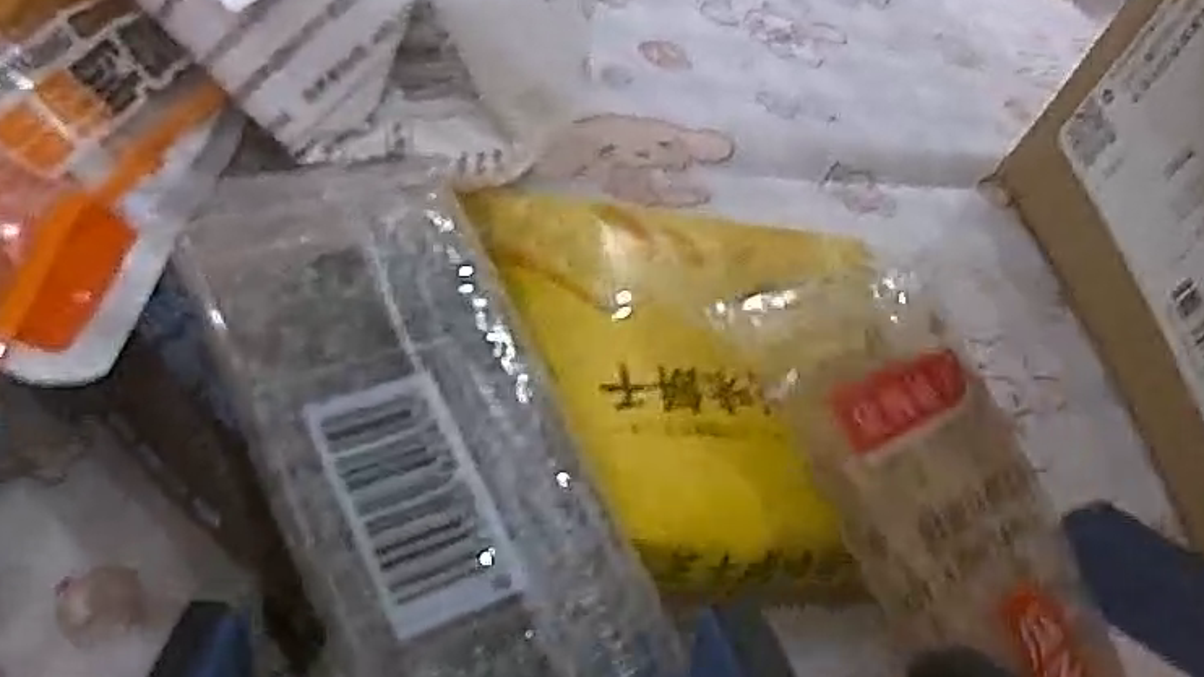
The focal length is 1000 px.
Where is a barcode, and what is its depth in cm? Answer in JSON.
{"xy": [425, 528], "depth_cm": 12.0}
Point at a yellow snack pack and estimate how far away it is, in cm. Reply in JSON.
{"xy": [696, 463], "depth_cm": 14.3}
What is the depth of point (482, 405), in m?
0.13
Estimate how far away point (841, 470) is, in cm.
13.8
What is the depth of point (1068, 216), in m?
0.22
